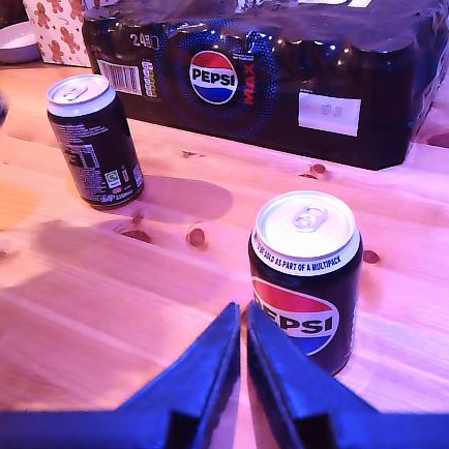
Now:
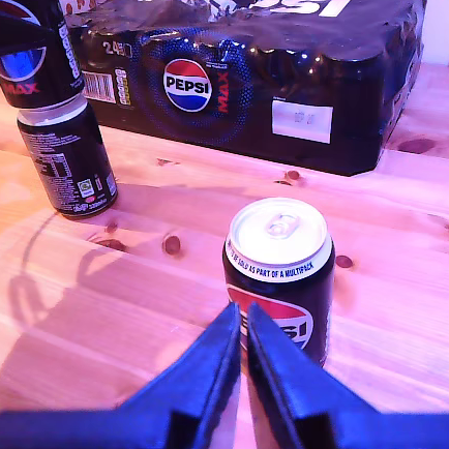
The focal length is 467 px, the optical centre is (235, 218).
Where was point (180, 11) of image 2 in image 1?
[207, 3]
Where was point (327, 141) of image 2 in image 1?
[354, 134]
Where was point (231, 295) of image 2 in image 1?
[256, 288]
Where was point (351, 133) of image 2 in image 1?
[379, 127]
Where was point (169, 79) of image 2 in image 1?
[195, 71]
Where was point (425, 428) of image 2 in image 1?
on the gripper
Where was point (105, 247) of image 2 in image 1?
[130, 238]
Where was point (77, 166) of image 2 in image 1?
[104, 157]
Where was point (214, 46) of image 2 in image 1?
[241, 37]
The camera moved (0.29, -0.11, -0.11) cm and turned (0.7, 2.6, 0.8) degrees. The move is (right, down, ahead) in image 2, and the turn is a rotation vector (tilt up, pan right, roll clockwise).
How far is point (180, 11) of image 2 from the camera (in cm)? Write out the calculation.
Same point in image 1: (207, 3)
Lens distortion: small
Corrected for the turn = (207, 3) rotated by (-0.7, -2.6, -0.8) degrees = (183, 10)
Disparity in x = 183 - 180 = 3 px, too small to triangulate
Depth by eye ~ 53.7 cm
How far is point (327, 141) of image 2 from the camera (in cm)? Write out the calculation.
Same point in image 1: (354, 134)
Lens distortion: small
Corrected for the turn = (354, 134) rotated by (-0.7, -2.6, -0.8) degrees = (330, 139)
Disparity in x = 330 - 327 = 3 px, too small to triangulate
Depth by eye ~ 46.2 cm
